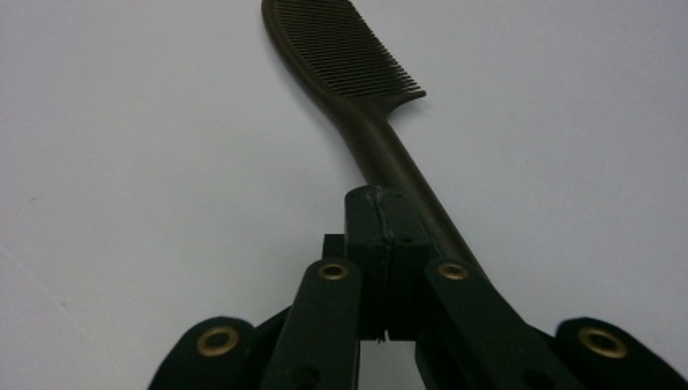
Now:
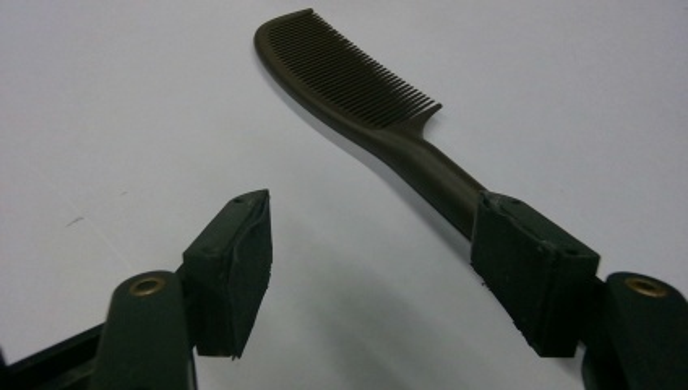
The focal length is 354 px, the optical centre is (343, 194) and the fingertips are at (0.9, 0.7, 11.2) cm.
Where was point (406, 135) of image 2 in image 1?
[364, 109]
